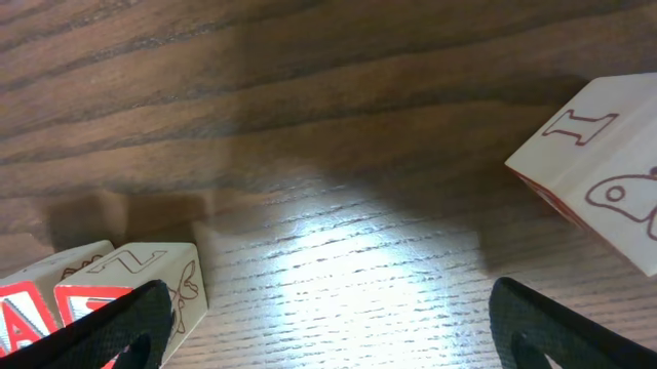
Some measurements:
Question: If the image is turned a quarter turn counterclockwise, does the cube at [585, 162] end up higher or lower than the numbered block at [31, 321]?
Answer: higher

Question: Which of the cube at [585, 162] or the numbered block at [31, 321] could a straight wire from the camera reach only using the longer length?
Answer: the numbered block

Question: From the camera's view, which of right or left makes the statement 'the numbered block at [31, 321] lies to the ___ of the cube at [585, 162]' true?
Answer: left

